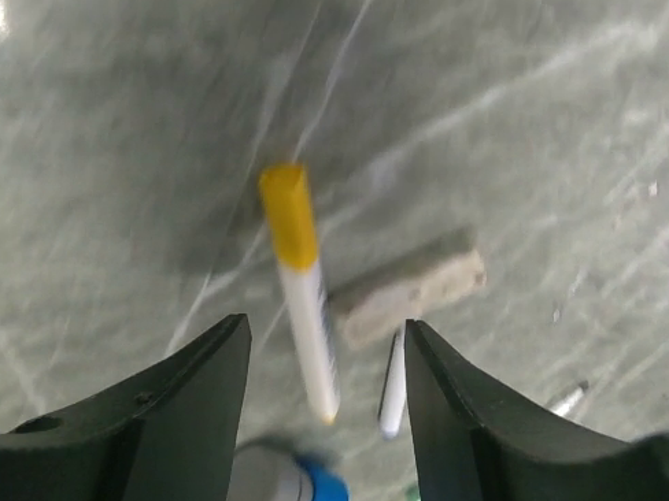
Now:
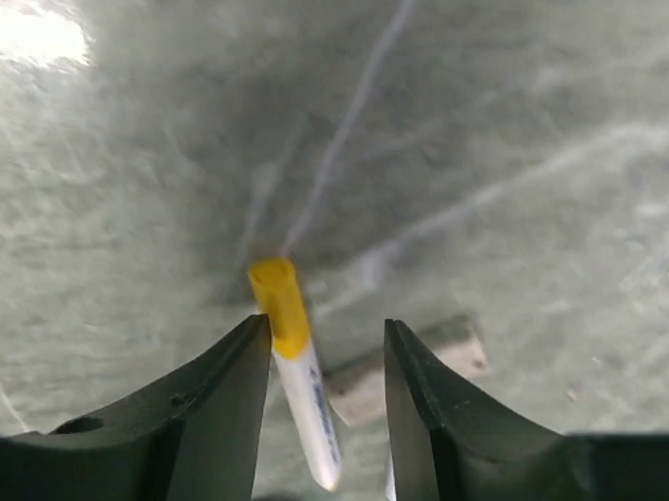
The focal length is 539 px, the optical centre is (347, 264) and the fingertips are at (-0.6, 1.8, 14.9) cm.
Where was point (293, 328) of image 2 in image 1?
[301, 241]
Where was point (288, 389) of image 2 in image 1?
[293, 309]
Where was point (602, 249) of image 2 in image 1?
[590, 159]
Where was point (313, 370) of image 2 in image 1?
[319, 288]
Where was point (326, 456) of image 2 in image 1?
[328, 385]
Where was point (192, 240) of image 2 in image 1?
[202, 144]
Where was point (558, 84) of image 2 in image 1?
out of view
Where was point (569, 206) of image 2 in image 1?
[564, 111]
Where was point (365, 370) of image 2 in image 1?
[370, 288]
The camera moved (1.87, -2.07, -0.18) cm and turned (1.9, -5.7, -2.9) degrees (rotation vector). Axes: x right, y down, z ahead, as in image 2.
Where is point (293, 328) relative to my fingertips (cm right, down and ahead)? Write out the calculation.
Match in image 1: (301, 241)
Lens distortion: small
Corrected for the turn = (301, 241) rotated by (-1.9, 5.7, 2.9) degrees = (355, 258)
Shift in y = 258 - 328 = -70 px
Pixels from centre = 258 - 264 = -6 px
Depth = (focal length × move down - pixels from centre × move ahead) / shift = (539 × (-2.07) - (-6) × (-0.18)) / (-70) = (-1115.73 - 1.08) / (-70) = -1116.81 / (-70) = 16.0 cm
Right of the camera = (x - centre x) × depth / focal length = (293 - 347) × 16.0 / 539 = -1.6 cm
Down from the camera = (y - centre y) × depth / focal length = (328 - 264) × 16.0 / 539 = 1.9 cm
From the fingertips = (right, down, depth) - fingertips = (-1.6, 1.9, 16.0) - (-0.6, 1.8, 14.9) = (-1.0, 0.1, 1.1) cm
Would the fingertips close on that exact spot? maybe
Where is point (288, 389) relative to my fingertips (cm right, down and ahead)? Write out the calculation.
Match in image 1: (293, 309)
Lens distortion: small
Corrected for the turn = (293, 309) rotated by (-1.9, 5.7, 2.9) degrees = (344, 325)
Shift in y = 325 - 389 = -64 px
Pixels from centre = 325 - 264 = 61 px
Depth = (focal length × move down - pixels from centre × move ahead) / shift = (539 × (-2.07) - 61 × (-0.18)) / (-64) = (-1115.73 - (-10.98)) / (-64) = -1104.75 / (-64) = 17.3 cm
Right of the camera = (x - centre x) × depth / focal length = (288 - 347) × 17.3 / 539 = -1.9 cm
Down from the camera = (y - centre y) × depth / focal length = (389 - 264) × 17.3 / 539 = 4.0 cm
From the fingertips = (right, down, depth) - fingertips = (-1.9, 4.0, 17.3) - (-0.6, 1.8, 14.9) = (-1.3, 2.2, 2.4) cm
Would the fingertips close on that exact spot? no
